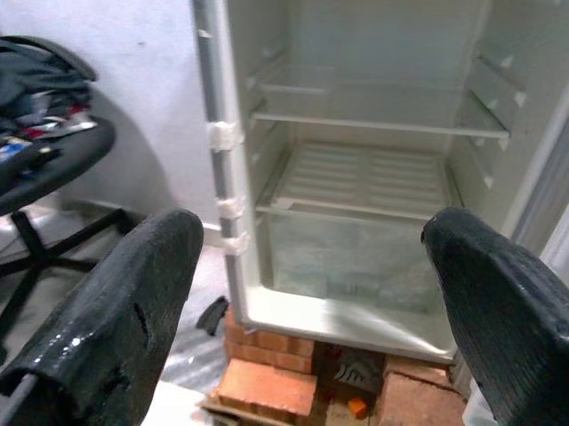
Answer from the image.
The 3D distance between the spot at pixel (53, 292) and the spot at pixel (510, 87) comes to 1228 mm.
The image puts the spot at pixel (510, 87) at a depth of 491 mm.
Comparing how far the spot at pixel (544, 119) and the spot at pixel (249, 403) are from the camera, the nearer is the spot at pixel (544, 119).
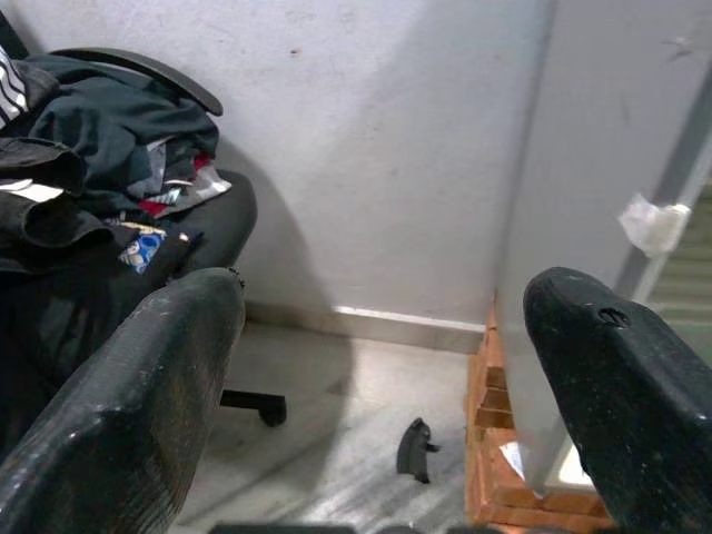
The 3D distance between the spot at pixel (22, 136) and the spot at pixel (174, 382) comes to 649 mm.
The image puts the spot at pixel (174, 382) at a depth of 65 mm.
Comparing how far the spot at pixel (22, 136) and the spot at pixel (473, 48) are from the camera, the nearer is the spot at pixel (22, 136).
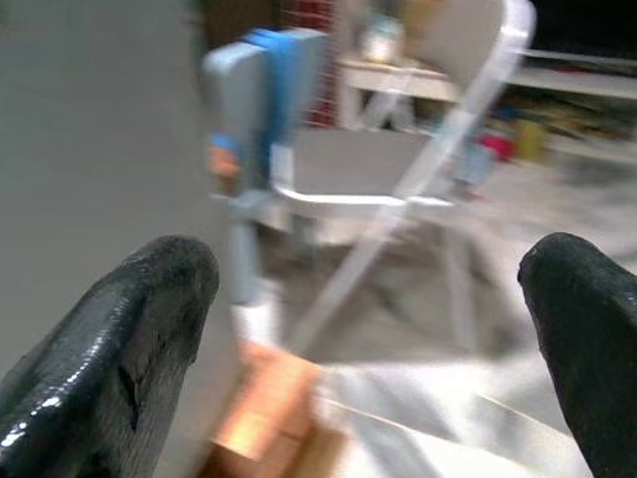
The 3D distance between the spot at pixel (598, 298) and the spot at pixel (572, 368) comes to 15 mm.
The image puts the spot at pixel (217, 468) at a depth of 777 mm.
Comparing how far the spot at pixel (224, 75) and the spot at pixel (631, 419) are from the camera, the nearer is the spot at pixel (631, 419).
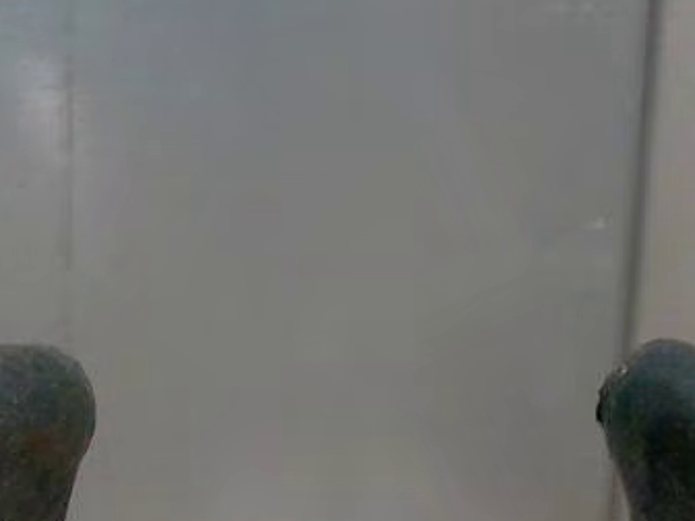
The 3D distance between the spot at pixel (660, 509) and the spot at pixel (212, 42) comes to 369 mm.
The image puts the spot at pixel (145, 249) at a depth of 457 mm.
Comparing how far the spot at pixel (125, 201) and the spot at pixel (61, 478) are from the camera, the nearer is the spot at pixel (61, 478).
